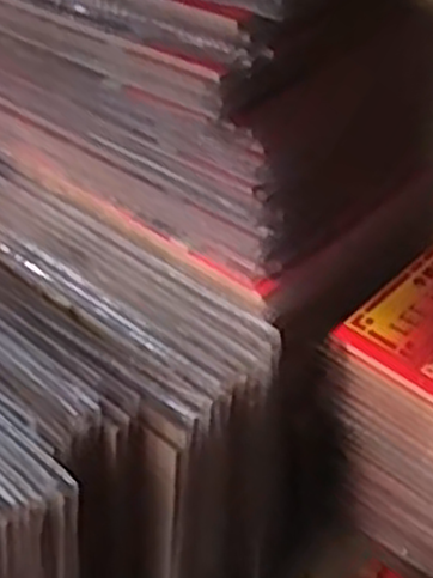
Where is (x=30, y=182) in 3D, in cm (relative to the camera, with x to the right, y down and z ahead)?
(-8.5, -4.9, 44.1)

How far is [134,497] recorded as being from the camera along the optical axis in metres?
0.342

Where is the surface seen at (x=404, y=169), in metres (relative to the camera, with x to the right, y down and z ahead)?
(0.079, -0.050, 0.387)

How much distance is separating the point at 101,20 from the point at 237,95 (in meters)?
0.065

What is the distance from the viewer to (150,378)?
1.103ft

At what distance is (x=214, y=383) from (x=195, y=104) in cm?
9.7

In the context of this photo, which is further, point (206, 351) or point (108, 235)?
point (108, 235)

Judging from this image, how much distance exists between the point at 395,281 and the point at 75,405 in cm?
14.4

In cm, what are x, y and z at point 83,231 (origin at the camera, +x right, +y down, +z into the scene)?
(-5.6, -2.5, 40.5)

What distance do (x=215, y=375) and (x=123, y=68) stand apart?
11.5 centimetres

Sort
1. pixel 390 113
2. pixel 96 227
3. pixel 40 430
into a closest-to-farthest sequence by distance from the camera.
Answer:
pixel 40 430, pixel 390 113, pixel 96 227

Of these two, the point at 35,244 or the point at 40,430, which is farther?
the point at 35,244

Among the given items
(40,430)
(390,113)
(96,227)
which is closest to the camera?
(40,430)

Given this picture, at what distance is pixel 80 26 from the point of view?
1.150 feet

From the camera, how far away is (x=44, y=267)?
0.397 m

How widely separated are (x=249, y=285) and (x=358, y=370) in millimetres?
57

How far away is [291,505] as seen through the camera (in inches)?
15.73

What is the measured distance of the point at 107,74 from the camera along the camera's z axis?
1.137ft

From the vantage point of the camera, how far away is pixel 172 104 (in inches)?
13.12

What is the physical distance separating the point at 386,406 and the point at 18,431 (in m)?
0.138

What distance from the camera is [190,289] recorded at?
371mm

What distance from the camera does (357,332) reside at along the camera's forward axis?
0.374 metres

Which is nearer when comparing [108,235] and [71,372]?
[71,372]
